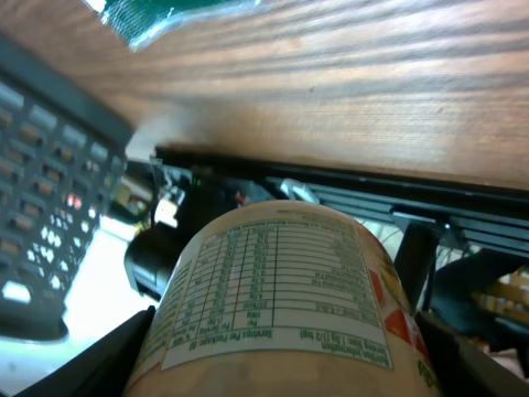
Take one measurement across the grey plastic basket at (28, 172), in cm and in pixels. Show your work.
Physical span ≈ 26.8 cm
Edges: (30, 95), (30, 339)
Span in pixels = 339 − 95 = 244 px
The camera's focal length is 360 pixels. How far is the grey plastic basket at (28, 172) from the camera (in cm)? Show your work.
Depth = focal length × physical span ÷ span in pixels = 360 × 26.8 ÷ 244 = 39.5 cm
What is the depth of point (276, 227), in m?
0.086
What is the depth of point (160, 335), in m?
0.071
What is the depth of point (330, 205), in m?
0.318
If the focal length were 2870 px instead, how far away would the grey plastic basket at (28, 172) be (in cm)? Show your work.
Depth = focal length × physical span ÷ span in pixels = 2870 × 26.8 ÷ 244 = 315.2 cm
